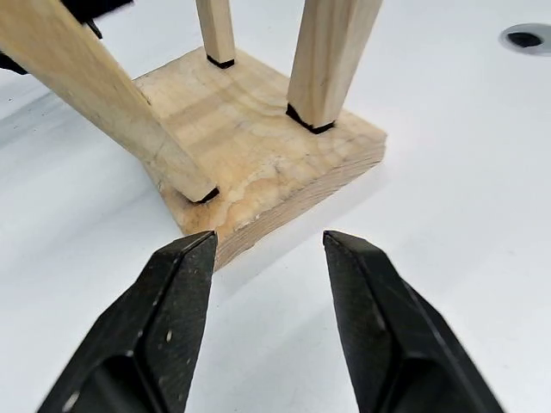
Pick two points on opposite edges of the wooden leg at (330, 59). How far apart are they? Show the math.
Actual size ≈ 3.6 cm
Edge pixels: (297, 47), (356, 69)
Size in the image = sqrt((356 - 297)^2 + (69 - 47)^2) = 63 px
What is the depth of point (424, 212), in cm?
15.9
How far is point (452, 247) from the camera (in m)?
0.143
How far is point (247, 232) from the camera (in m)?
0.155
